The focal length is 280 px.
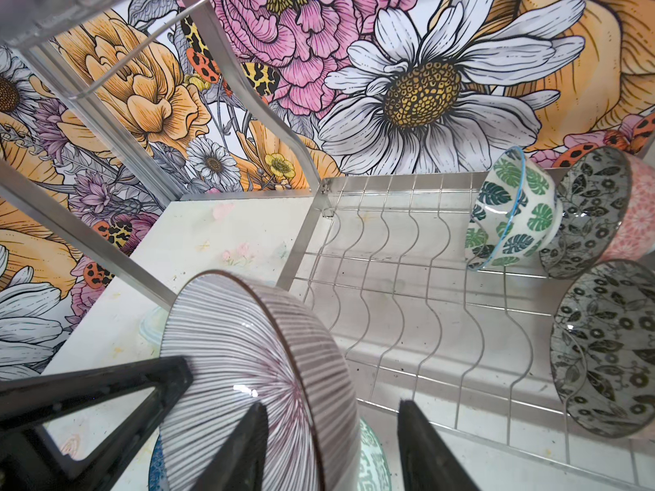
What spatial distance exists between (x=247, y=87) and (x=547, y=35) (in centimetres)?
32.3

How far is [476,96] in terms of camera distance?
0.366 meters

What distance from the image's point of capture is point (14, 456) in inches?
3.92

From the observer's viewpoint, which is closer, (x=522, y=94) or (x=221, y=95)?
(x=522, y=94)

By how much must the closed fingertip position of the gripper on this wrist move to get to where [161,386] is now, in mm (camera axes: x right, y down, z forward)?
(-83, 11, 44)

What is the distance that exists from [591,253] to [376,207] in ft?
0.824

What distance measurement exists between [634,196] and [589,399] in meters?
0.151

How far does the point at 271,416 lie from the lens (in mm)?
139

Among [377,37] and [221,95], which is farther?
[221,95]

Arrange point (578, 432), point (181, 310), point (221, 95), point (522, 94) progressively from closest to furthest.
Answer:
1. point (181, 310)
2. point (578, 432)
3. point (522, 94)
4. point (221, 95)

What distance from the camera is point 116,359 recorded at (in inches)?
17.88

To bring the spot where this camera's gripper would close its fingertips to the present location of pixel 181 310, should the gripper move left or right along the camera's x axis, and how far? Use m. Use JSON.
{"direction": "left", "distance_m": 0.078}

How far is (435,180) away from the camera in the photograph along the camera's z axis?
0.389 metres

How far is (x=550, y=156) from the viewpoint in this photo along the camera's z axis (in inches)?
15.54

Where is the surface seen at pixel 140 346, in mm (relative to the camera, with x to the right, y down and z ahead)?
(-310, 157, 455)

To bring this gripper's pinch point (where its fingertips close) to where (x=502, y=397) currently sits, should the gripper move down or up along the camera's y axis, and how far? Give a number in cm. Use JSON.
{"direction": "down", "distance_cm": 8.5}

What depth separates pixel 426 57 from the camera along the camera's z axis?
35.2 cm

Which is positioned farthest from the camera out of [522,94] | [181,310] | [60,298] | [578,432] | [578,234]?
[60,298]

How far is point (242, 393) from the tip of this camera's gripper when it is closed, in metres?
0.075

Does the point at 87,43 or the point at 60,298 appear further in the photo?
the point at 60,298

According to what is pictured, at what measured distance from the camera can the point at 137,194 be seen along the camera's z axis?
2.249ft

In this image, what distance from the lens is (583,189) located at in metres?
0.286

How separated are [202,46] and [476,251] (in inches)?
18.88

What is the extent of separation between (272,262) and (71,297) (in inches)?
17.54

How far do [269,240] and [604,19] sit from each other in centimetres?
48.8

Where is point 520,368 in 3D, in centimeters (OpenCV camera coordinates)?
(19.6, 11.8, 27.1)

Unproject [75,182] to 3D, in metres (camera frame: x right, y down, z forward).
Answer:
(-0.512, -0.120, 0.576)
